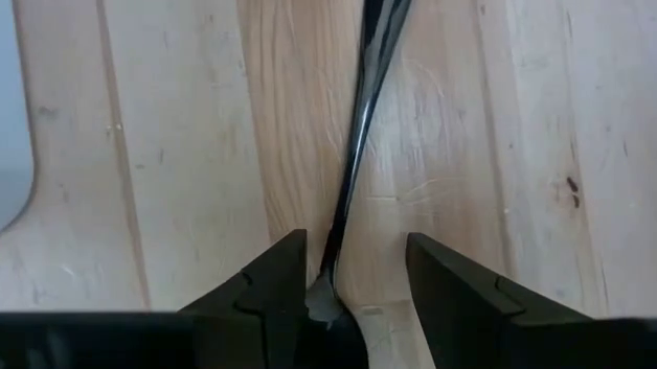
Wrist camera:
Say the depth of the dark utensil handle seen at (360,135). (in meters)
About 0.112 m.
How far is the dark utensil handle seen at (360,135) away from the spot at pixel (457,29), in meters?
About 0.047 m.
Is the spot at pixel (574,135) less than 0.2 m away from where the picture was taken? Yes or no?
Yes.
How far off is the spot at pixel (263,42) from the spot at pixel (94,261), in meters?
About 0.095 m.
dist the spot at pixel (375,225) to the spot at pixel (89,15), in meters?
About 0.120 m.
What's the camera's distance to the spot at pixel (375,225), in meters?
About 0.114 m.
